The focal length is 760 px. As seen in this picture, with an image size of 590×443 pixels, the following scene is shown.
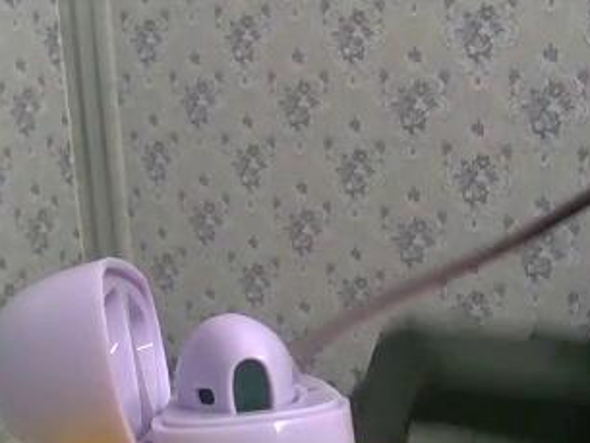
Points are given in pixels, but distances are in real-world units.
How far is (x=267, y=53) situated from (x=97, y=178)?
25.2 centimetres

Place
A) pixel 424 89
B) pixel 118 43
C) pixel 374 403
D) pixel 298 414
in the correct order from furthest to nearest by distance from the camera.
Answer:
1. pixel 118 43
2. pixel 424 89
3. pixel 374 403
4. pixel 298 414

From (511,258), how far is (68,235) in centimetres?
47.5

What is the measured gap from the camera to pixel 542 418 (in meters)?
0.193

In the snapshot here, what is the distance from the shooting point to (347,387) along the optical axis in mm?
808

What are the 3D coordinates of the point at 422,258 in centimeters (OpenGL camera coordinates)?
(12.1, -3.5, -73.6)

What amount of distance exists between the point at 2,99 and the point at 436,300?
471mm

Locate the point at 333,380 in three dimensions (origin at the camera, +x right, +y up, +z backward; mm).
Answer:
(40, -169, -814)

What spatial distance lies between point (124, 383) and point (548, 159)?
0.640 meters

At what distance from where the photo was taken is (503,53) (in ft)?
2.166

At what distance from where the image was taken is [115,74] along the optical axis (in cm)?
83.2

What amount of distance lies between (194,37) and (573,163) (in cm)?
38.8

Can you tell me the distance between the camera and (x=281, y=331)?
32.53 inches

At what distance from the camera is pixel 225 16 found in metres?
0.760

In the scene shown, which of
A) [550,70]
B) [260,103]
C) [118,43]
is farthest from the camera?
[118,43]

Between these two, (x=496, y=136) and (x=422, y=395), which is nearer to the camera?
(x=422, y=395)

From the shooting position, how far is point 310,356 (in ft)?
2.682

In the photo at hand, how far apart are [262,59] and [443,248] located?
0.841 feet

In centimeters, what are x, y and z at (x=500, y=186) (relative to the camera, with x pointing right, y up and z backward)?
(18.2, 3.1, -68.9)

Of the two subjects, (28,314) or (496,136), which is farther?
(496,136)

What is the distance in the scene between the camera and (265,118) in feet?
2.526

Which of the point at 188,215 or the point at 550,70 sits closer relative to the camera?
the point at 550,70

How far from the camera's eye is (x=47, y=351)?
2.91 inches
